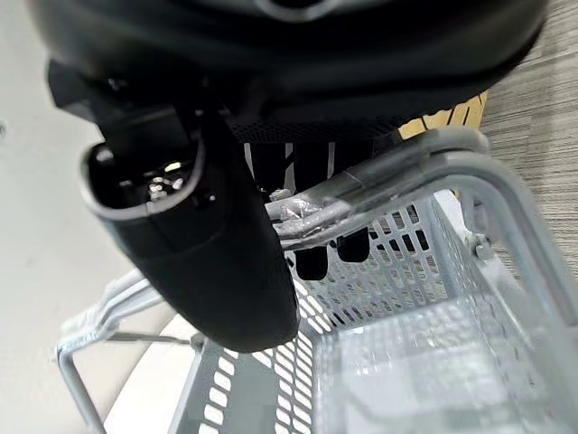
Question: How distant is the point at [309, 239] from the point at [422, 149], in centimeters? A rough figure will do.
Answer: Around 4 cm

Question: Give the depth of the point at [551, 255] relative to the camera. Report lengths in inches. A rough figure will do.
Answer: Around 3 in

